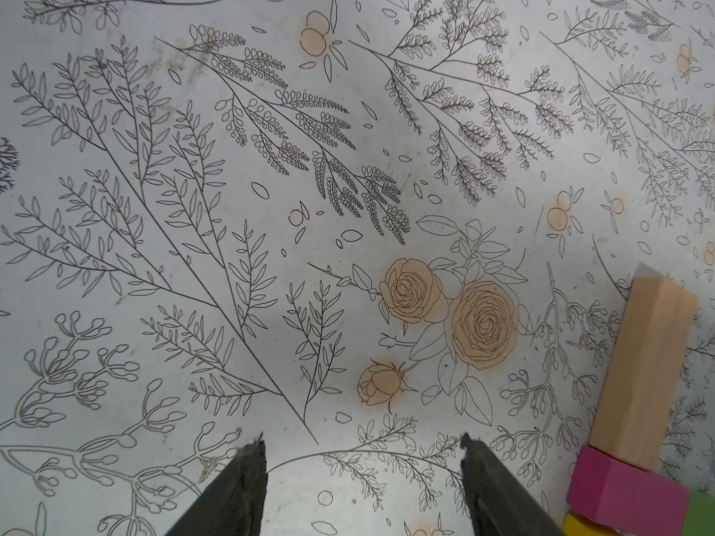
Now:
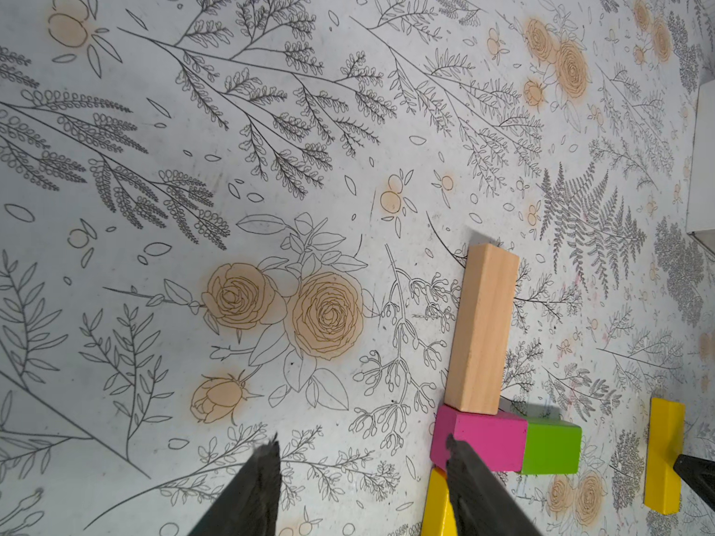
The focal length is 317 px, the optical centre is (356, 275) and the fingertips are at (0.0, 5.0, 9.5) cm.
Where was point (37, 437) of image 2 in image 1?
[244, 383]
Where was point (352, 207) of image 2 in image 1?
[520, 219]
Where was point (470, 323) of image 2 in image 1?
[635, 362]
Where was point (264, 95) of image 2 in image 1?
[454, 104]
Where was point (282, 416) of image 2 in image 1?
[431, 416]
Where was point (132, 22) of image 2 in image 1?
[359, 36]
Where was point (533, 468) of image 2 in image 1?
out of view
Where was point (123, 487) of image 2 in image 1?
[297, 446]
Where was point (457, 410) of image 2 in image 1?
[610, 456]
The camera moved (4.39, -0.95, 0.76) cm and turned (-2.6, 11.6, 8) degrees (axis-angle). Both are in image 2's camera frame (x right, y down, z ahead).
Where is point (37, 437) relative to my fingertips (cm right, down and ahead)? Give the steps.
Same point in image 1: (244, 383)
Lens distortion: small
With the camera's turn undone = (244, 383) rotated by (2.6, -11.6, -8) degrees = (185, 397)
Shift in x = 185 - 37 = 148 px
Pixels from centre = 185 - 356 = -171 px
Depth = (focal length · move right - pixels from centre · move ahead) / shift = (317 · 4.39 - (-171) · 0.76) / 148 = (1391.63 - (-129.96)) / 148 = 1521.59 / 148 = 10.3 cm
Right of the camera ≈ -10.4 cm
Down from the camera ≈ 4.9 cm
From the fingertips = (right, down, depth) - fingertips = (-10.4, 4.9, 10.3) - (0.0, 5.0, 9.5) = (-10.4, -0.1, 0.8) cm
Would closing now pinch that exact spot? no
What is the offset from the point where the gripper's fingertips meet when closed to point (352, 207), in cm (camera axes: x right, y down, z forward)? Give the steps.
Same point in image 1: (520, 219)
Lens distortion: small
With the camera's turn undone = (520, 219) rotated by (2.6, -11.6, -8) degrees = (437, 192)
Shift in x = 437 - 352 = 85 px
Pixels from centre = 437 - 356 = 81 px
Depth = (focal length · move right - pixels from centre · move ahead) / shift = (317 · 4.39 - 81 · 0.76) / 85 = (1391.63 - 61.56) / 85 = 1330.07 / 85 = 15.6 cm
Right of the camera = (x - centre x) · depth / focal length = (352 - 356) · 15.6 / 317 = -0.2 cm
Down from the camera = (y - centre y) · depth / focal length = (207 - 275) · 15.6 / 317 = -3.3 cm
From the fingertips = (right, down, depth) - fingertips = (-0.2, -3.3, 15.6) - (0.0, 5.0, 9.5) = (-0.2, -8.3, 6.1) cm
Would closing now pinch that exact spot? no
